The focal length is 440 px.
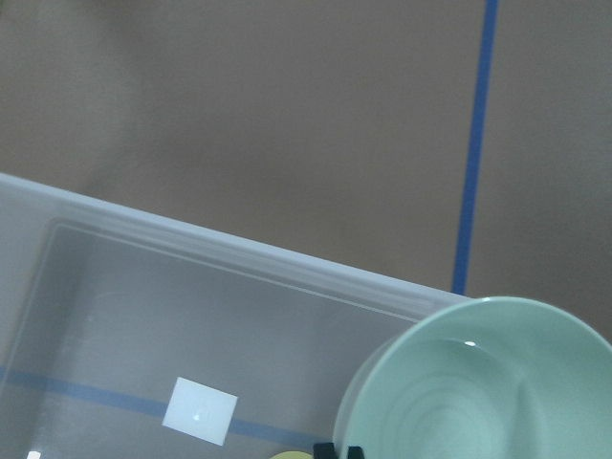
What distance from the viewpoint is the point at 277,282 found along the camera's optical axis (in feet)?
1.09

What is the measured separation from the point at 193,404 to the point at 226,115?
0.723 ft

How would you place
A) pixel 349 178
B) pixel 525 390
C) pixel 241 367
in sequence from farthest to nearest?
pixel 349 178
pixel 241 367
pixel 525 390

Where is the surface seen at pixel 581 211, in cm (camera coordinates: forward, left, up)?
(34.3, -21.3, 1.6)

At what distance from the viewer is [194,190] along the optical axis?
34.4 centimetres

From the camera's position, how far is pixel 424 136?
0.35 metres

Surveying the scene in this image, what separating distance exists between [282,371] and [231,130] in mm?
189

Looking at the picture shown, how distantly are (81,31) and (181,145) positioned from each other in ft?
0.43

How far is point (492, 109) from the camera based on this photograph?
1.168 ft

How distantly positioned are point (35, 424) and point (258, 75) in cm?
30.9

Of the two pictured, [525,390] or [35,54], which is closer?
[525,390]

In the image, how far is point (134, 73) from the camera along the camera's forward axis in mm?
360

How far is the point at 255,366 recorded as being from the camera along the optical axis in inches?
12.67

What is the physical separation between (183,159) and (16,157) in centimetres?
13.1

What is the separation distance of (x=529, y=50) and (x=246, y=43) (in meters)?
0.23

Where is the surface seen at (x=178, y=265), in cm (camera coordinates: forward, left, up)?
(33.4, 9.6, -2.5)

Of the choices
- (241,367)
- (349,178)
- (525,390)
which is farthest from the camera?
(349,178)

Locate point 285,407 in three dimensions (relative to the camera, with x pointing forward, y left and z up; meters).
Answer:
(0.317, 0.015, -0.125)

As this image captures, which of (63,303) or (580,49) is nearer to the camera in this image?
(63,303)

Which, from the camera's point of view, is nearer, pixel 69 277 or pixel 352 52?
pixel 69 277

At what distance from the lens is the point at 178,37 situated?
36.6 cm

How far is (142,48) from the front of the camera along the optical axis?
14.33 inches

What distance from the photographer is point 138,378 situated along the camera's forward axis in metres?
0.32
